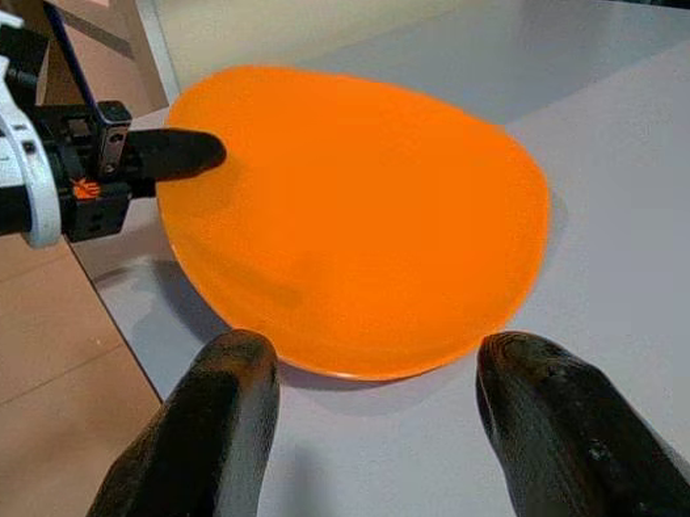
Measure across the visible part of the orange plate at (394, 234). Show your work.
Actual span ≈ 20.0 cm
Opposite edges: (158, 197), (541, 257)
Apparent span = sqrt((541 - 158)^2 + (257 - 197)^2) = 388 px
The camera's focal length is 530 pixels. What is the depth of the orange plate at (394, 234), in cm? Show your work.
Depth = focal length * actual span / apparent span = 530 * 20.0 / 388 = 27.3 cm
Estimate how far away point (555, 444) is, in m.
0.07
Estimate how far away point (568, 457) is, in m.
0.07
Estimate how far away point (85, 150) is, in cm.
23.5
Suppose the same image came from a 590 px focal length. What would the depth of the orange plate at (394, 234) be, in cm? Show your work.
Depth = focal length * actual span / apparent span = 590 * 20.0 / 388 = 30.4 cm
